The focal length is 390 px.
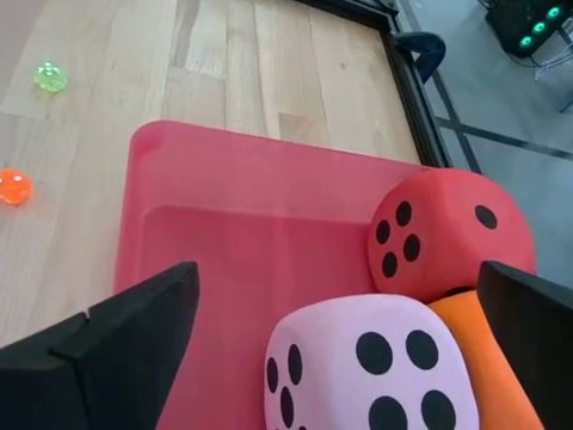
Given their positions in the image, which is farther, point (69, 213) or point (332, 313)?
point (69, 213)

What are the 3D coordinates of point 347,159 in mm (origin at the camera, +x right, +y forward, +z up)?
(49, 305, 44)

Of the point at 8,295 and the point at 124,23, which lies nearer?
the point at 8,295

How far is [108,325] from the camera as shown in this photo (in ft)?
0.232

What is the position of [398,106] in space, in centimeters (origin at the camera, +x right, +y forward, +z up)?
(12.2, 41.7, 11.8)

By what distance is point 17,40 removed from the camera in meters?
0.282

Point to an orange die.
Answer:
(500, 357)

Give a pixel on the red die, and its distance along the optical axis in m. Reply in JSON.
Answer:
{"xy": [445, 239], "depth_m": 0.225}

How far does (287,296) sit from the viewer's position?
0.255 metres

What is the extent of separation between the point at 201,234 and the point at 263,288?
0.175 feet

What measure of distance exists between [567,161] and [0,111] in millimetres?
2885

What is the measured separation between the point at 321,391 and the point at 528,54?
3578 mm

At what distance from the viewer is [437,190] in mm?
236

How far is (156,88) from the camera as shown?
307 mm

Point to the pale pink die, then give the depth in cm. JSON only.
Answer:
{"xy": [369, 366], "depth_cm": 15.9}

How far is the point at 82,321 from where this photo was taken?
7.2 centimetres

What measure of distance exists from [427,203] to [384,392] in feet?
0.402

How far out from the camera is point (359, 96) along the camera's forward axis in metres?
0.400

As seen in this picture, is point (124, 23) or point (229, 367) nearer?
point (229, 367)

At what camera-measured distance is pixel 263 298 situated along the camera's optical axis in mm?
248
